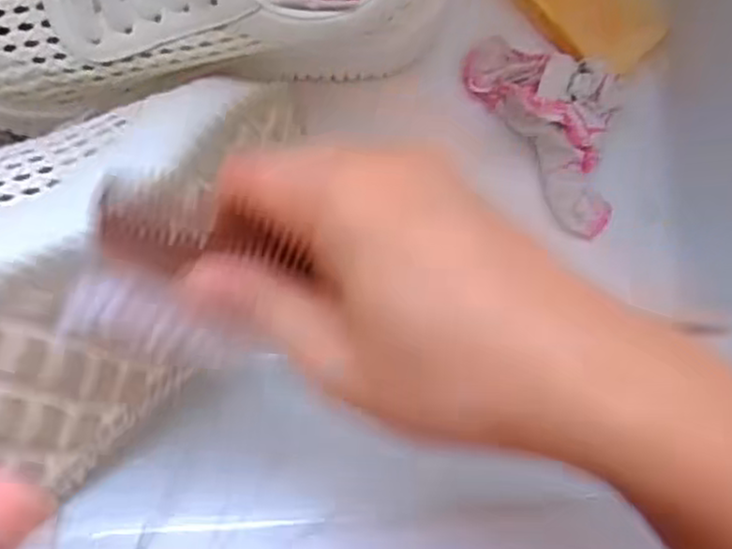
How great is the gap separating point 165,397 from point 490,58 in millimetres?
256

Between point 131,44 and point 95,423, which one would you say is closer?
point 95,423

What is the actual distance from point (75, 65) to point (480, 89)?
216 millimetres

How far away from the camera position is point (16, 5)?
0.315 meters

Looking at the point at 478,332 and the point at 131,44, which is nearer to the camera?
the point at 478,332

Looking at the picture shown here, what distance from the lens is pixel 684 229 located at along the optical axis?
1.370 feet

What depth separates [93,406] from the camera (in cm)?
26.2

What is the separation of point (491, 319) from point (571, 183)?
27.2 centimetres

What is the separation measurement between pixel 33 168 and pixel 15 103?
0.073 m

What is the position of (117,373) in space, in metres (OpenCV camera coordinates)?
(-0.092, 0.036, 0.270)

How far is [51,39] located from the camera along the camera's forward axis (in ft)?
1.041

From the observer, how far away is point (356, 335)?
6.80 inches

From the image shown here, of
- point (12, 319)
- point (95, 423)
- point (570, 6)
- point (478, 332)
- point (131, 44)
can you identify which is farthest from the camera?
point (570, 6)

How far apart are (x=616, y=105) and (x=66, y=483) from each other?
33.2 cm

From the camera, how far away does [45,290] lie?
0.747ft

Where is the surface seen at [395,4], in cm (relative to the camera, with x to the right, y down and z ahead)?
(1.3, -11.8, 31.1)

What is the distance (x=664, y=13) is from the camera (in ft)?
1.320

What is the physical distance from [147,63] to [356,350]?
20.9 centimetres

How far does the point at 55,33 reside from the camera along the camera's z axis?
31.7cm

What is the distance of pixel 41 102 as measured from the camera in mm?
340

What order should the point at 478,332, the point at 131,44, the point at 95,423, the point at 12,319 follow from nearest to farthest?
the point at 478,332, the point at 12,319, the point at 95,423, the point at 131,44

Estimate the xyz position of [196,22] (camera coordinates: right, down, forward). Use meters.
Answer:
(-0.073, -0.108, 0.306)
